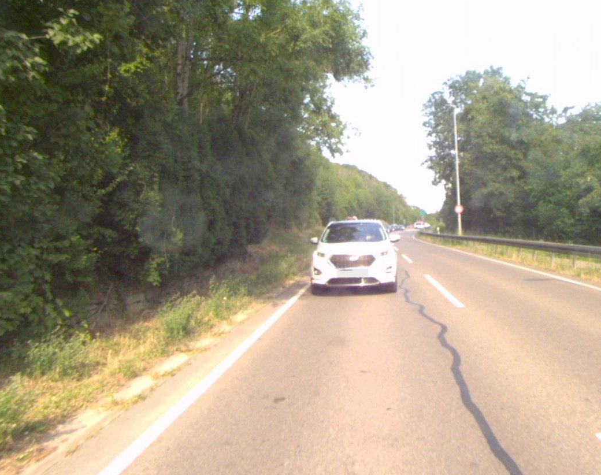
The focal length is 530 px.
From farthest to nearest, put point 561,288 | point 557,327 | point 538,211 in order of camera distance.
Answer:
point 538,211 → point 561,288 → point 557,327

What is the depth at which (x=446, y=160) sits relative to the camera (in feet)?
223

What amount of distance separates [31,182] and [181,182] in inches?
124

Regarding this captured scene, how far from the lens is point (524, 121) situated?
40.4m

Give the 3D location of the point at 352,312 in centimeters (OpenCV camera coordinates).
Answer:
(108, 143, 1007)

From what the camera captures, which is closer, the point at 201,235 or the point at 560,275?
the point at 201,235

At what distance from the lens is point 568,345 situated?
6622 mm

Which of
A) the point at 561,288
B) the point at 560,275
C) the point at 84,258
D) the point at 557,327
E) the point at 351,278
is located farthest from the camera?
the point at 560,275

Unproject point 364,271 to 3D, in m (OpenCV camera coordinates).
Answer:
(1.42, 0.71, 11.00)

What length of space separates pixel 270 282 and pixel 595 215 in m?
16.7

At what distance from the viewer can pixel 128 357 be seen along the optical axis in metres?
7.37

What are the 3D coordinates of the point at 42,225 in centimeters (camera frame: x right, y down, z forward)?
(-311, -15, 700)

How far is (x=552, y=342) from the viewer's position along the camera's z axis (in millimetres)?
6879

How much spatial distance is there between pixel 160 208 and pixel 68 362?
9.55ft

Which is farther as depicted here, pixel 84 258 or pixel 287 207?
pixel 287 207

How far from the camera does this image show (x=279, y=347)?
752 cm

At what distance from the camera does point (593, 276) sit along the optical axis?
13.4m

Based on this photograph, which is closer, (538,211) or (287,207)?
(538,211)

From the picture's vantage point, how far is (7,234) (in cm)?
603

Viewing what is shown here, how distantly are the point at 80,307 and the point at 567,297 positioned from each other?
939 cm

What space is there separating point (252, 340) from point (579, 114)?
4867cm

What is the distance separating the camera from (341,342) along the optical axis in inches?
293

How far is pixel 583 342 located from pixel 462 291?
18.5 feet
